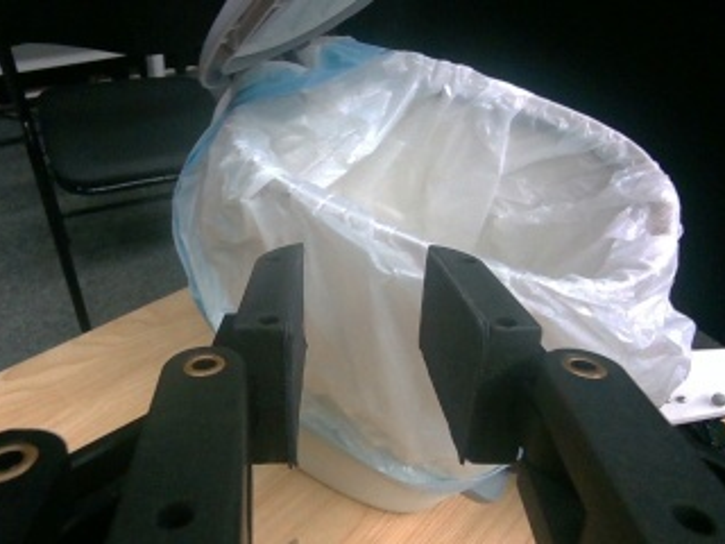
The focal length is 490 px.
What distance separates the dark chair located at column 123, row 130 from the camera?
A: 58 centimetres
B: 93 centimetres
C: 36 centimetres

B

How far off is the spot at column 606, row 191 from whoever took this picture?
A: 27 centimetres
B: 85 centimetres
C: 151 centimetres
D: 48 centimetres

A

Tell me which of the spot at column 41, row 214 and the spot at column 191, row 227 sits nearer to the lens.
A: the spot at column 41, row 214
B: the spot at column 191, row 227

B

